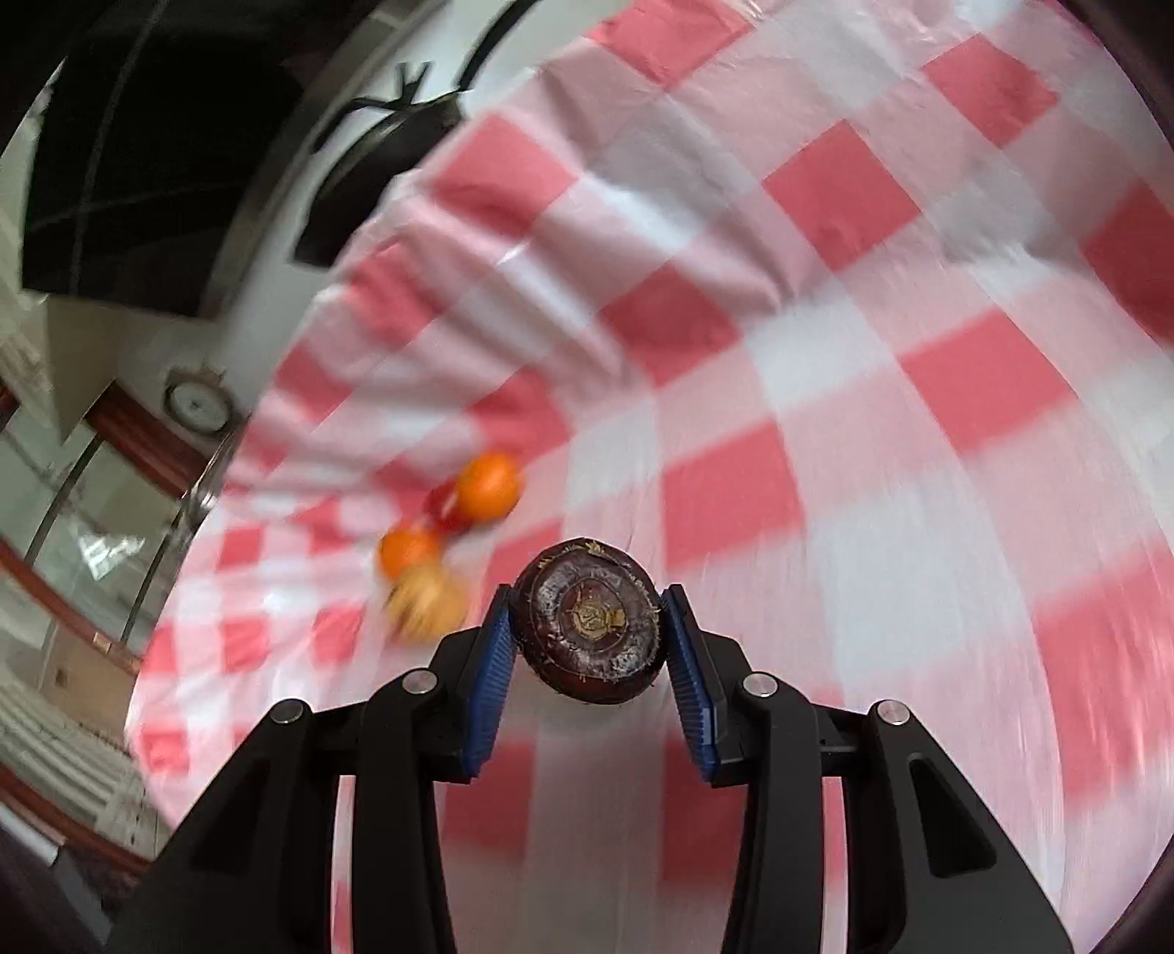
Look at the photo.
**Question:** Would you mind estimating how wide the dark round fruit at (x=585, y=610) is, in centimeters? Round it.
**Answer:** Approximately 4 cm

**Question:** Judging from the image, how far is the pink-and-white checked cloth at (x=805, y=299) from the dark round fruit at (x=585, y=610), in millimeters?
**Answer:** Approximately 175 mm

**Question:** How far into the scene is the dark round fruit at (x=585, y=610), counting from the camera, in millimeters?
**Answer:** Approximately 106 mm

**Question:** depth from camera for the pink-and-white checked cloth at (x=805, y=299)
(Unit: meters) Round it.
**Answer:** Approximately 0.18 m

